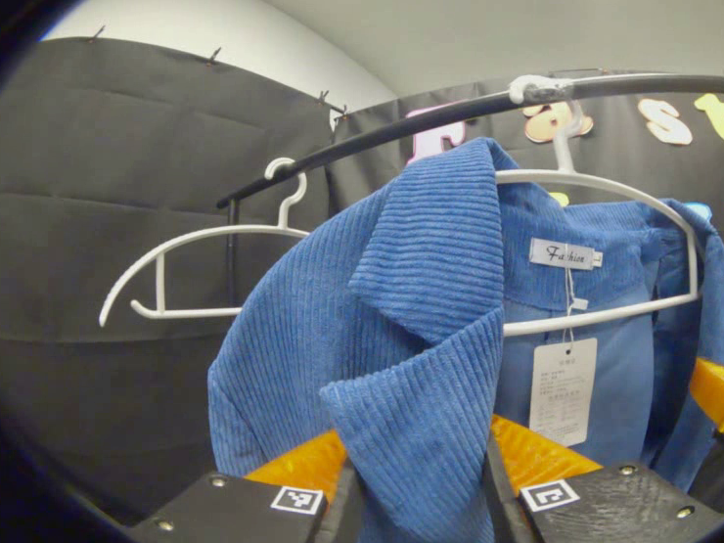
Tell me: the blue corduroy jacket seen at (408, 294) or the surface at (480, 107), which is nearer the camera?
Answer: blue corduroy jacket seen at (408, 294)
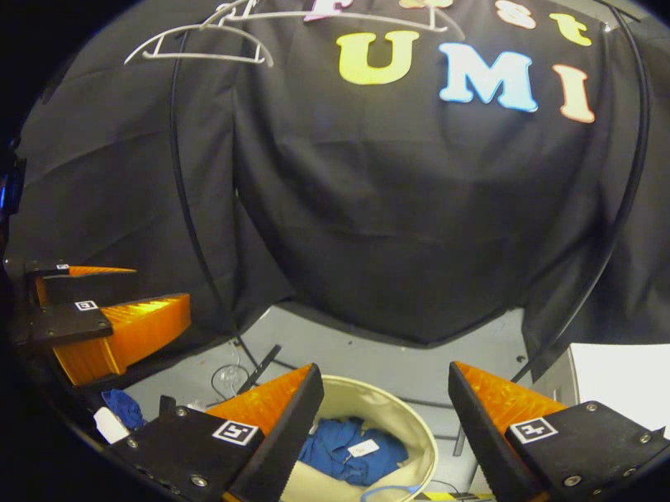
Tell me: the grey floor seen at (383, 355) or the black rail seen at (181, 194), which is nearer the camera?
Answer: black rail
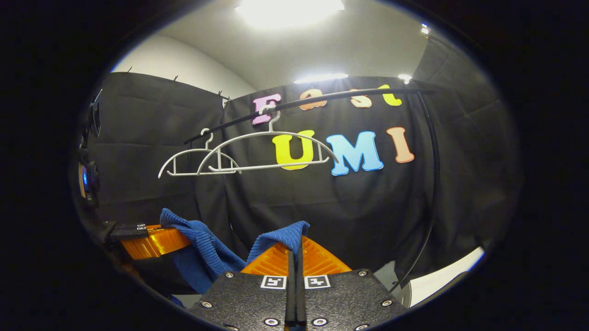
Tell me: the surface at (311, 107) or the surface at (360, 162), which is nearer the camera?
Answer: surface at (360, 162)
